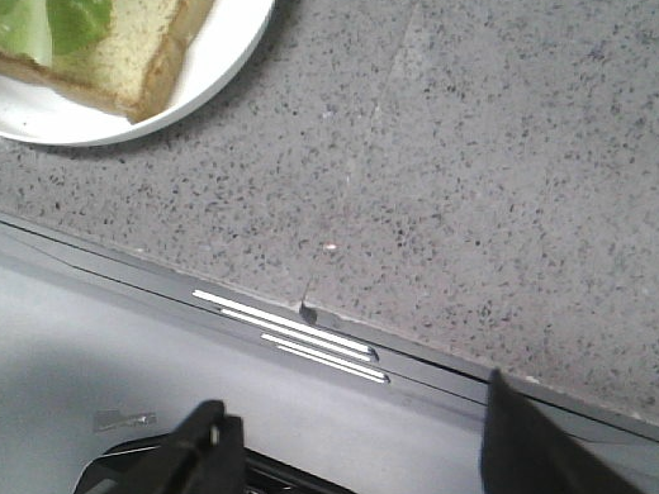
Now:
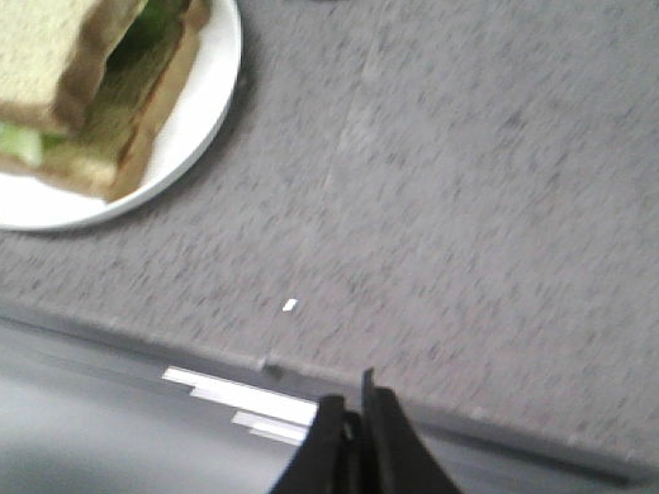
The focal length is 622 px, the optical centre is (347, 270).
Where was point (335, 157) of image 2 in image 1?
[388, 83]
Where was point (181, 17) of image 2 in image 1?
out of view
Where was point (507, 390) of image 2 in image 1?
[563, 361]
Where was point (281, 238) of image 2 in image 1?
[323, 174]
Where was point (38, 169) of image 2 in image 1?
[57, 79]
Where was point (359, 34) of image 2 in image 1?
out of view
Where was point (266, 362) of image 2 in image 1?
[303, 305]
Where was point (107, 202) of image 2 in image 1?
[132, 120]
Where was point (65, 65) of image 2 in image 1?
out of view
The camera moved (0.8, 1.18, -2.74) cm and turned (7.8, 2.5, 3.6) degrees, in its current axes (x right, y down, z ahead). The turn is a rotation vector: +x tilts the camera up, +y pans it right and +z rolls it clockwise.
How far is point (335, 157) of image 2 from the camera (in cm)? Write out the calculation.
Same point in image 1: (388, 83)
Lens distortion: small
Corrected for the turn = (388, 83) rotated by (-7.8, -2.5, -3.6) degrees = (351, 171)
Shift in x = 351 - 335 = 16 px
Pixels from centre = 351 - 347 = 4 px
Depth = (focal length · move right - pixels from centre · move ahead) / shift = (622 · 0.8 - 4 · (-2.74)) / 16 = (497.6 - (-10.96)) / 16 = 508.56 / 16 = 31.8 cm
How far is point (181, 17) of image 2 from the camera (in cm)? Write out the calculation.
Same point in image 1: out of view, so can't triangulate
Estimated depth ≈ 32.7 cm
